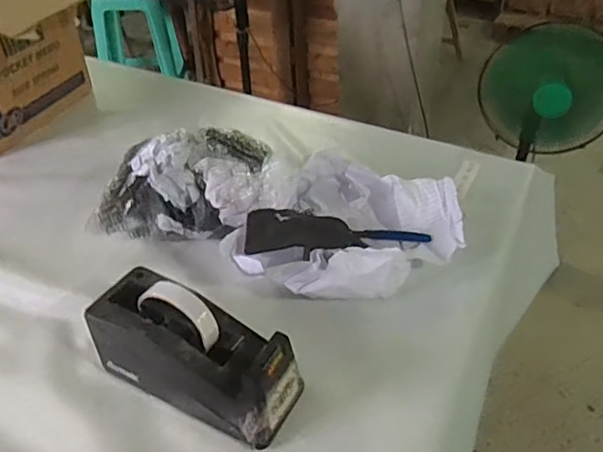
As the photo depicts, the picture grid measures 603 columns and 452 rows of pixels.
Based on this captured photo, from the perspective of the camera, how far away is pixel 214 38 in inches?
96.54

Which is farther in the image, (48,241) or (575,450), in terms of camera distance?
(575,450)

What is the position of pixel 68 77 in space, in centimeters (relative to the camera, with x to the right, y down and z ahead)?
(-44.9, -29.0, 104.0)

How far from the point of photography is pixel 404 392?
0.540m

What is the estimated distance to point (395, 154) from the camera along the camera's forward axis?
0.909 m

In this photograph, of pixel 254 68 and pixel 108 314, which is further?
pixel 254 68

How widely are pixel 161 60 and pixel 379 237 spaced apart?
84.01 inches

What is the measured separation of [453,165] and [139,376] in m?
0.573

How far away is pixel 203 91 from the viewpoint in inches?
45.24

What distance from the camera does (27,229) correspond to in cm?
74.9

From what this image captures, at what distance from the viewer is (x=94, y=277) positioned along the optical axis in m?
0.683

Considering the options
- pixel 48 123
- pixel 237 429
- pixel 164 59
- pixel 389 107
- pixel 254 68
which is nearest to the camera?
pixel 237 429

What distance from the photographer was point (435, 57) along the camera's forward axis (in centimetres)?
163.4

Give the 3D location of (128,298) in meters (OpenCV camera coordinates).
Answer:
(-0.170, 0.070, 0.547)

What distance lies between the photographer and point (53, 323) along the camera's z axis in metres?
0.646

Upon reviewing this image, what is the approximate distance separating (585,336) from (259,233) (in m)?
1.334

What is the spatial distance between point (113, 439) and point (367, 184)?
43.5 centimetres

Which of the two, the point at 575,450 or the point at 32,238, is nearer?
the point at 32,238

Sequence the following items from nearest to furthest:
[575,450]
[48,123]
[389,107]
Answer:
[48,123] → [575,450] → [389,107]

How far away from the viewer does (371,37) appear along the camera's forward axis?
144.9cm

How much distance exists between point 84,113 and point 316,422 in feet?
2.792

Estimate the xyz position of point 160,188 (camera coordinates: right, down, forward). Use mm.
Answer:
(-175, -49, 678)

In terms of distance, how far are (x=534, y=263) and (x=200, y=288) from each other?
50.9cm
